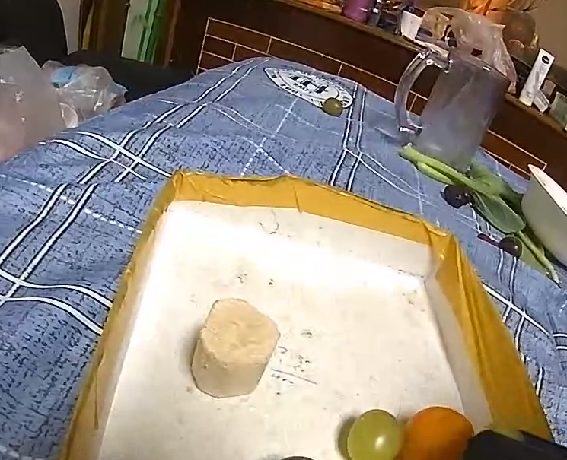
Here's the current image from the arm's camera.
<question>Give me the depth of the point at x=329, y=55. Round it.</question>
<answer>116 cm</answer>
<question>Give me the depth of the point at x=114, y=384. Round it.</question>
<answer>17 cm</answer>
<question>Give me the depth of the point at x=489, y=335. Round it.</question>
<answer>24 cm</answer>
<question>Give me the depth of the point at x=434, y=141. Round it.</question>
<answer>53 cm</answer>
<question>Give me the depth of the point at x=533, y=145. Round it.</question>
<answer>111 cm</answer>
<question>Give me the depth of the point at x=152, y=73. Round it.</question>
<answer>117 cm</answer>
